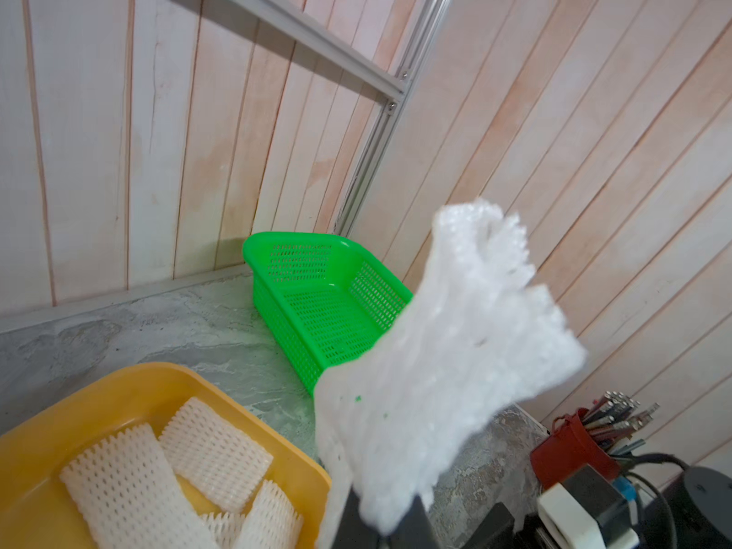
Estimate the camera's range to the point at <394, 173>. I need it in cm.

about 72.1 cm

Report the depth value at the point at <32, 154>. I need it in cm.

about 31.4 cm

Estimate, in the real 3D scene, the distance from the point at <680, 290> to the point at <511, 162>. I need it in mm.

about 358 mm

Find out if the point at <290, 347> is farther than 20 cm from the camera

yes

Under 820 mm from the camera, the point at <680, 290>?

yes

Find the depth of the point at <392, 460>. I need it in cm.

about 7.4 cm

